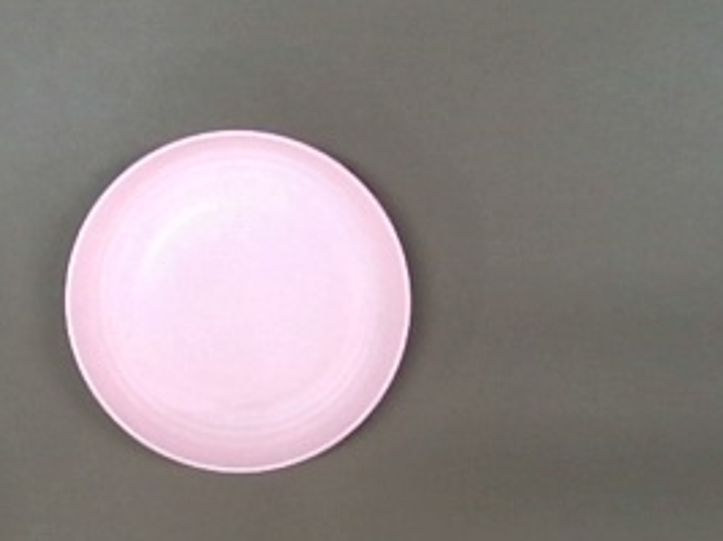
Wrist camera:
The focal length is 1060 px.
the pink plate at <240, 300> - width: 20.1 cm
